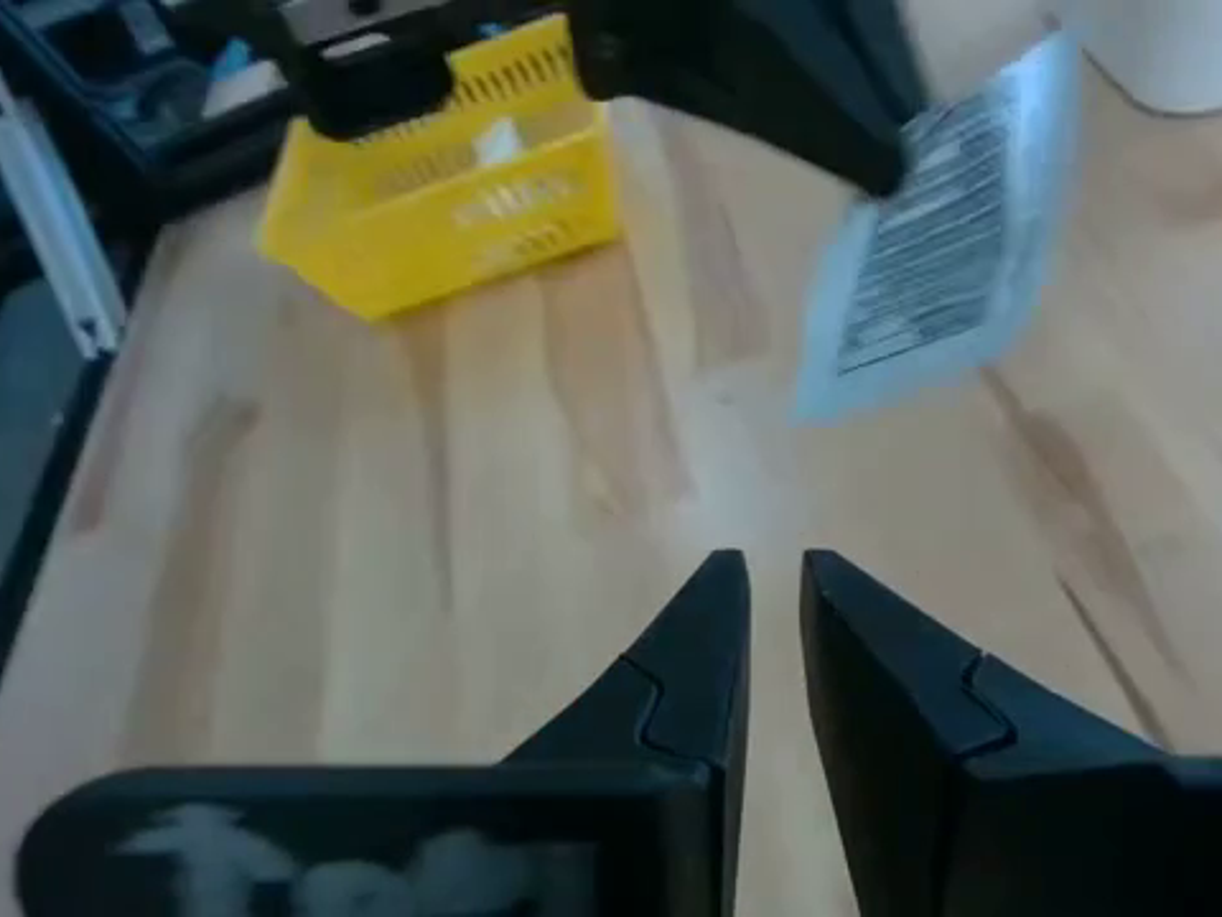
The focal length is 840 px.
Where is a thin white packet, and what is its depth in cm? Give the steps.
Pixel: (933, 268)
Edge pixels: (848, 411), (1076, 46)
Span in the image = sqrt((1076 - 848)^2 + (411 - 46)^2) = 430 px
Actual span ≈ 6.0 cm
Depth = focal length * actual span / span in the image = 840 * 6.0 / 430 = 11.7 cm
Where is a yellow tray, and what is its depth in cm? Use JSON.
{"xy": [400, 220], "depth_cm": 32.7}
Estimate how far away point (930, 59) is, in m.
0.376
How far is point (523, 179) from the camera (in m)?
0.321
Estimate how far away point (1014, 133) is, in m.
0.116
